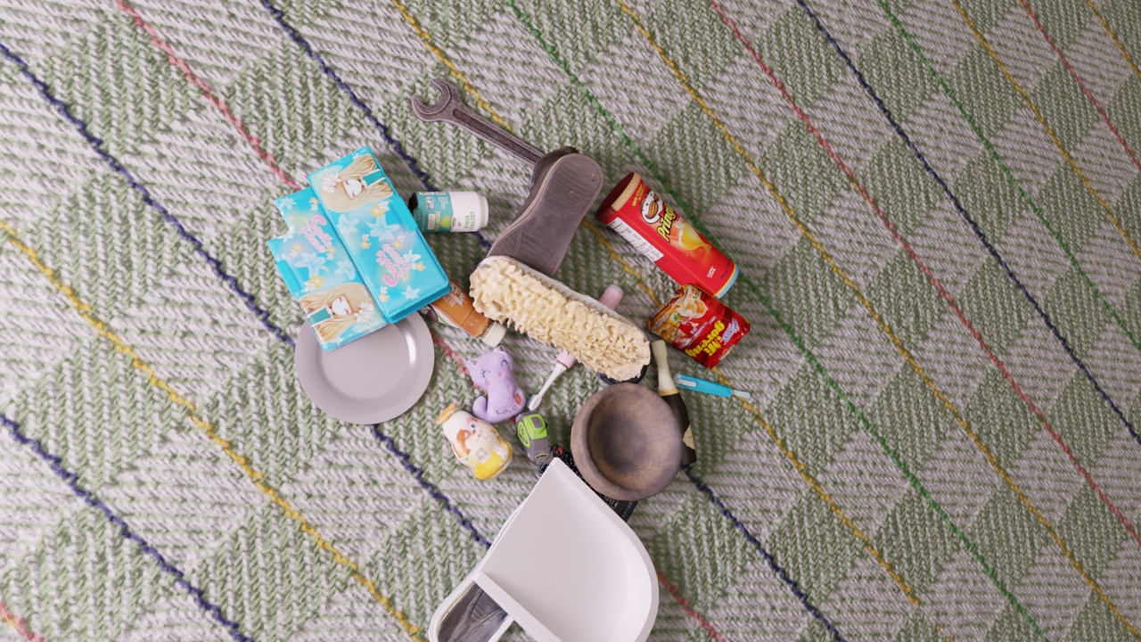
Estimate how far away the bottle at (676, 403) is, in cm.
120.3
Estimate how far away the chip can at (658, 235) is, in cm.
120.8
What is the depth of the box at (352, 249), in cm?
104.3
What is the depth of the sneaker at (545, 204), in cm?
114.3
